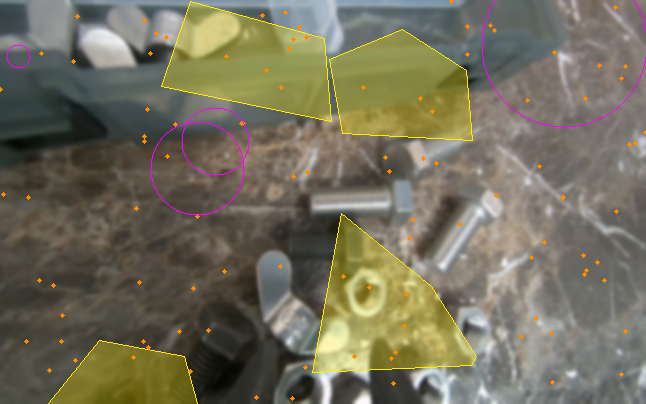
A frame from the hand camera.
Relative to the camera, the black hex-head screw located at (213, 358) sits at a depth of 0.09 m.
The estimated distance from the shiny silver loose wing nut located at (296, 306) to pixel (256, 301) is 0.02 m.
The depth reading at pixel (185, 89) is 0.08 m.
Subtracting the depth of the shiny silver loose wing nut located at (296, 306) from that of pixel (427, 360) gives 0.02 m.
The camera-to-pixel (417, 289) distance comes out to 0.14 m.
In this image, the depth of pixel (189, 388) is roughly 0.09 m.
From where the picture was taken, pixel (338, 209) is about 0.12 m away.
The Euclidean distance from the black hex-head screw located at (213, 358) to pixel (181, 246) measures 0.05 m.
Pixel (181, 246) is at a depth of 0.11 m.
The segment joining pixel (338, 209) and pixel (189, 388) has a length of 0.09 m.
